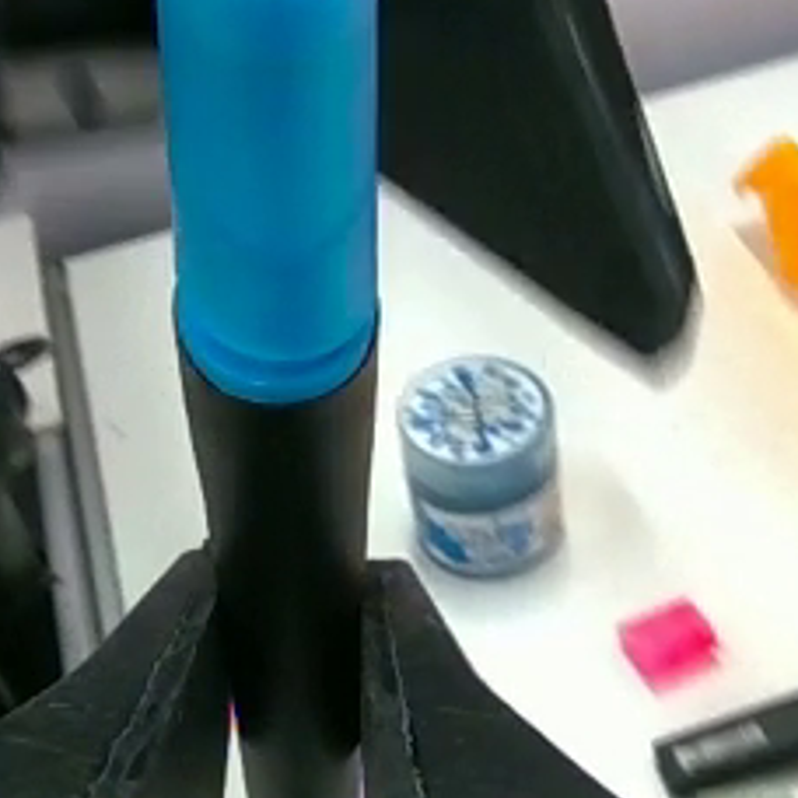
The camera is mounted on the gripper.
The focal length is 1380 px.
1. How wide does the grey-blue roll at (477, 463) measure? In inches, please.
Probably around 2.5 in.
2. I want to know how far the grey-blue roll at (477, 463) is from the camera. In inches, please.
21.4 in from the camera.
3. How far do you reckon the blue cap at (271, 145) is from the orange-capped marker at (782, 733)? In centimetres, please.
Straight line: 45.4 cm.
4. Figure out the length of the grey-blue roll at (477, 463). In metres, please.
I'd guess 0.094 m.
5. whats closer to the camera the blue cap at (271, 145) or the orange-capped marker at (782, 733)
Looks like the blue cap.
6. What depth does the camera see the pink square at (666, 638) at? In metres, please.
Somewhere near 0.541 m.
